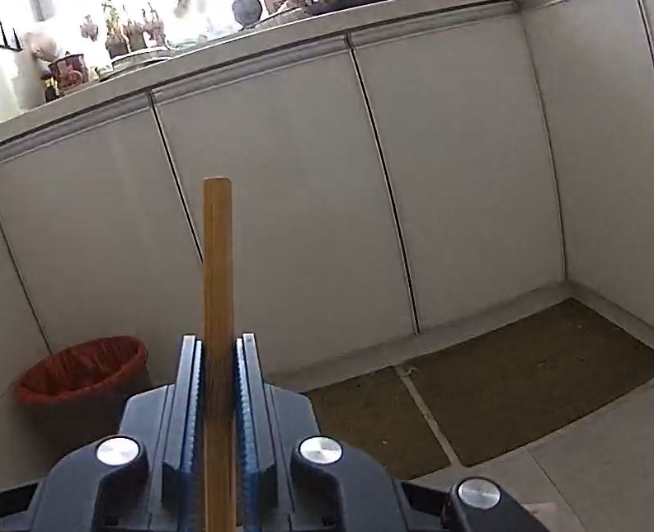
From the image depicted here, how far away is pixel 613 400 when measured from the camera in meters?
0.847

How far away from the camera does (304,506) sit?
7.4cm

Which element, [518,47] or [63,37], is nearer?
[518,47]

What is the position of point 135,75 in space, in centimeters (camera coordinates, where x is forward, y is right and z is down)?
(87.1, -35.6, -36.4)

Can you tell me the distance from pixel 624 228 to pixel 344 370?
0.690 meters

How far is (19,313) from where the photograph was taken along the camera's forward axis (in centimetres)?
92.0

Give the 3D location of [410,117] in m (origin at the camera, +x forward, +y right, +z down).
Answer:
(0.996, 0.176, -0.295)

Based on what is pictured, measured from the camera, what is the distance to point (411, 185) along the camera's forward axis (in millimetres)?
1037

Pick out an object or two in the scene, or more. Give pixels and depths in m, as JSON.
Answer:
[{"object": "wooden chopstick", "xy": [218, 260], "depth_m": 0.124}]

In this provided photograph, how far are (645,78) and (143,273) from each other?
1.022 m

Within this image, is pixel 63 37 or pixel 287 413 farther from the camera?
pixel 63 37

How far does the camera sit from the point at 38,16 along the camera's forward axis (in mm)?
1363

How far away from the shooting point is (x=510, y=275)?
1149 millimetres

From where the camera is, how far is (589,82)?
84.2cm

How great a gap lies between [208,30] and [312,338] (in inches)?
39.65

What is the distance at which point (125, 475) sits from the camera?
7.0cm

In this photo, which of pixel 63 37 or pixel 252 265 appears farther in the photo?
pixel 63 37

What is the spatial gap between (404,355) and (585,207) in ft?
1.743
